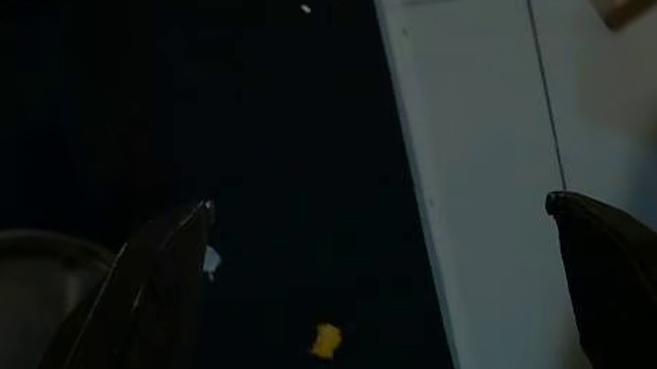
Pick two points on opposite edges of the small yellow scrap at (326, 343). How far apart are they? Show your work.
Physical size ≈ 3.5 cm
Endpoints: (323, 358), (331, 325)
Size in the image = √((331 - 323)² + (358 - 325)²) = 34 px
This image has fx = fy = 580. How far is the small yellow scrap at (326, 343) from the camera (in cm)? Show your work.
Depth = focal length · physical size / size in the image = 580 · 3.5 / 34 = 59.7 cm
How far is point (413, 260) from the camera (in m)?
0.648
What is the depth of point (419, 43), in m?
0.663
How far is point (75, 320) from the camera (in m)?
0.073
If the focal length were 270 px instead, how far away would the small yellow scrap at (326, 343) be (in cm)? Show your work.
Depth = focal length · physical size / size in the image = 270 · 3.5 / 34 = 27.8 cm
